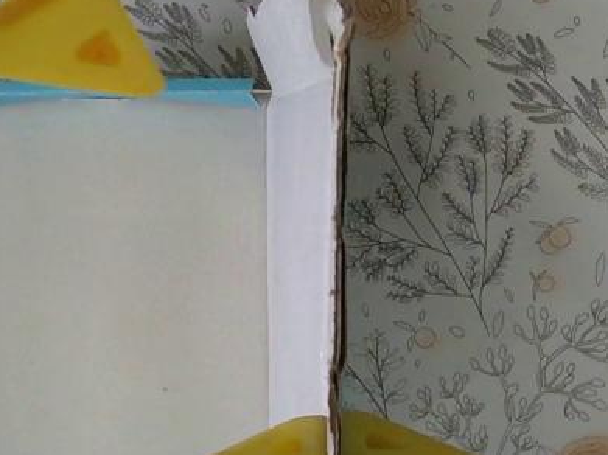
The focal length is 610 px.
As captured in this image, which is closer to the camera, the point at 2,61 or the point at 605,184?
the point at 2,61

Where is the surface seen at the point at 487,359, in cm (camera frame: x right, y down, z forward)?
(7.8, 5.6, 25.6)

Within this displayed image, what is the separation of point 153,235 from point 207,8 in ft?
0.31

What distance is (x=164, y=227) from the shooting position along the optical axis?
0.26 meters

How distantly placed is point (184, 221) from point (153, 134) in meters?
0.04

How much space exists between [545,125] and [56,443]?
9.91 inches

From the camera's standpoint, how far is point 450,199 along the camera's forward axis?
0.25m

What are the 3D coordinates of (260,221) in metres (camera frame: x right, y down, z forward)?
(-0.018, -0.003, 0.253)

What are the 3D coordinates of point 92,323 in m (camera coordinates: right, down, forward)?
(-0.091, 0.041, 0.264)

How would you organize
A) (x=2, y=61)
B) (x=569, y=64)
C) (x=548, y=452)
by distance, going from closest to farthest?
1. (x=2, y=61)
2. (x=569, y=64)
3. (x=548, y=452)

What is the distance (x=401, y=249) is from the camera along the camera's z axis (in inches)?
9.94

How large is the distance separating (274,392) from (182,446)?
0.05 m

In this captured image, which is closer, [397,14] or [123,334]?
[397,14]

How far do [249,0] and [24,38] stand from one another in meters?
0.18

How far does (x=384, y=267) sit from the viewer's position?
0.25 metres

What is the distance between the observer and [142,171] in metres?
0.25

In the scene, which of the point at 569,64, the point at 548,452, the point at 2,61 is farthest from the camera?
the point at 548,452

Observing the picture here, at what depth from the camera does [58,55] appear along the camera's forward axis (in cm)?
7.8

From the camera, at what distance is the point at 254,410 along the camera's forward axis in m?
0.27

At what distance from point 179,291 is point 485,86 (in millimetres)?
152

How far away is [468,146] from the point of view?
24.5cm

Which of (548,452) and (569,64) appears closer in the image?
(569,64)

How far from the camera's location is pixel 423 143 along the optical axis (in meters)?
0.25
